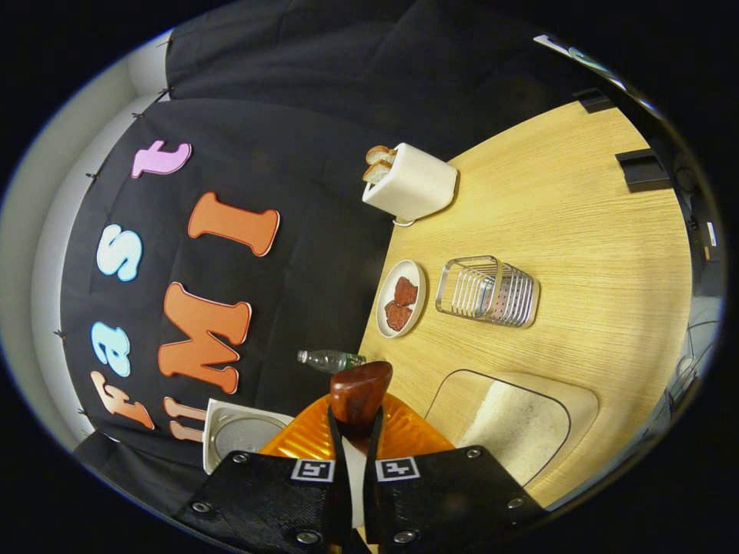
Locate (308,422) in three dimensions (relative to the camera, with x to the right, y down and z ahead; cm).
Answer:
(-2.6, 7.5, 9.0)

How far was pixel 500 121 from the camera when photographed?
1.871ft

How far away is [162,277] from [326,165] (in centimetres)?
70.2

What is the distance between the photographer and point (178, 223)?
1.981 feet

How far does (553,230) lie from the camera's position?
254 millimetres

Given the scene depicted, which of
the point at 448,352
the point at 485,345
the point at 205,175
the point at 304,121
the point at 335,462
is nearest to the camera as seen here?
the point at 335,462

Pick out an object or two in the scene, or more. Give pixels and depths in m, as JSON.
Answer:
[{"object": "wooden spoon", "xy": [359, 392], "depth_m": 0.094}]

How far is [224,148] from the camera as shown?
64.1 cm

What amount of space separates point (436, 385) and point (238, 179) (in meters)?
0.86

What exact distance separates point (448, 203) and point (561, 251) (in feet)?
0.97

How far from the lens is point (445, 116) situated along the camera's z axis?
62.9cm

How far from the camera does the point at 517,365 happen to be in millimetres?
259

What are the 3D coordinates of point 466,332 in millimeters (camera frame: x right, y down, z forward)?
(163, 103, 380)

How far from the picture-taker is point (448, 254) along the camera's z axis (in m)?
0.49

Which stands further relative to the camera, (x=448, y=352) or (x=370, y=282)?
(x=370, y=282)

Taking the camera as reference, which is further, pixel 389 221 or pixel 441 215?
pixel 389 221

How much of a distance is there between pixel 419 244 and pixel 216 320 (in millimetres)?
653

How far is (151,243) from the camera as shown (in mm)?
565
